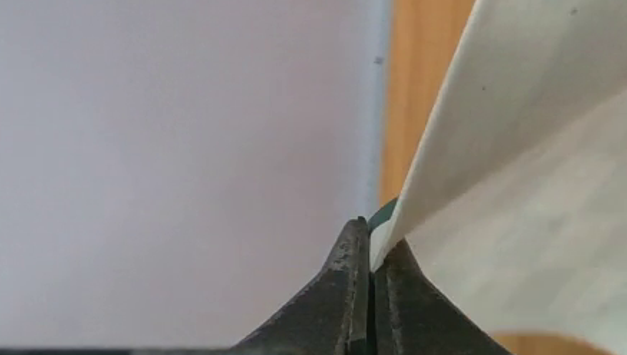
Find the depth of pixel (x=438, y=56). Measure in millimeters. Estimated at 482 mm.
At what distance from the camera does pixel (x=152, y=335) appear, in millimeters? It's about 487 mm away.
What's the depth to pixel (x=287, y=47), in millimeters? Around 497 mm.
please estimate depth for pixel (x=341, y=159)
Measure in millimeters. About 551 mm from the camera.
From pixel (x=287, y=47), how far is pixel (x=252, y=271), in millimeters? Around 185 mm.
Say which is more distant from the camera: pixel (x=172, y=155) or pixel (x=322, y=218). That's pixel (x=322, y=218).
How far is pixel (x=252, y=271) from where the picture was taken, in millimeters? Depth: 524 mm.
